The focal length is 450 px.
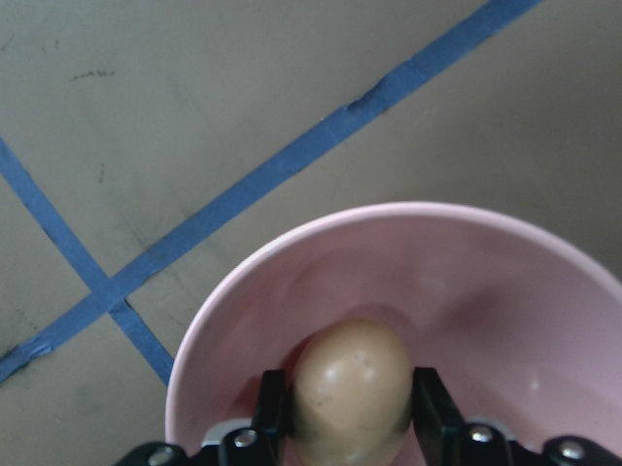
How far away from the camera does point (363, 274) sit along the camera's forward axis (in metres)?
0.15

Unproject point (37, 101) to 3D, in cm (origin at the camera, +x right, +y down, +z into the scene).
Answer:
(-10.8, -5.1, 17.4)

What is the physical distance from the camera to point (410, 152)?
158 mm

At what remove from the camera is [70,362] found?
0.633ft

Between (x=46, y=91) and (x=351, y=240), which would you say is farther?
(x=46, y=91)

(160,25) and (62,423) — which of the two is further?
(62,423)

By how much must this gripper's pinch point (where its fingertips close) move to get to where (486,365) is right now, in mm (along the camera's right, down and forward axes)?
(50, -10, 1)

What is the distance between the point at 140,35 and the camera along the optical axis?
0.17 m

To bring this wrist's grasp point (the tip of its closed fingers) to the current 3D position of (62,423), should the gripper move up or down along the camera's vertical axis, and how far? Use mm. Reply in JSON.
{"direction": "down", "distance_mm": 27}

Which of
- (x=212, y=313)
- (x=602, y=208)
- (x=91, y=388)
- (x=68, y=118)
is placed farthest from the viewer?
(x=91, y=388)

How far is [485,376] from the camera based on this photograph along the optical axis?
16.2 centimetres

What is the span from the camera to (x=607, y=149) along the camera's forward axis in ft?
0.49

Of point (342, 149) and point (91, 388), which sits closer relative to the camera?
point (342, 149)

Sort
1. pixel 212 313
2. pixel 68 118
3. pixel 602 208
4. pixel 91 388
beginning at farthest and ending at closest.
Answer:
pixel 91 388, pixel 68 118, pixel 602 208, pixel 212 313

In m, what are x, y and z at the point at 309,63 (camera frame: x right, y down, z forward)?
(-0.002, -0.059, 0.158)

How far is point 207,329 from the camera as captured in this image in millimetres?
124

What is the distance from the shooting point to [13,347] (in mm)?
195

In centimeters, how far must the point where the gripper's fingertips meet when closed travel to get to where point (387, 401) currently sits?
3.0

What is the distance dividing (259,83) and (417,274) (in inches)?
3.44

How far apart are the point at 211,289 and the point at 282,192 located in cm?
4.9

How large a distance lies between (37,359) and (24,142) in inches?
3.67

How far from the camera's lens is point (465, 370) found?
164 mm

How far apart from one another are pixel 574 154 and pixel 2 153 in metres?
0.22

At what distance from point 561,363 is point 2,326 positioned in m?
0.22

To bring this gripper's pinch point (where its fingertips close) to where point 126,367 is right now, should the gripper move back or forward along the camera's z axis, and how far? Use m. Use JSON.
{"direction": "forward", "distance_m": 0.029}

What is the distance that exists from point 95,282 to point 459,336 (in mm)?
145

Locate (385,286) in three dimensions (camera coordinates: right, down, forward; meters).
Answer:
(0.025, 0.019, 0.158)
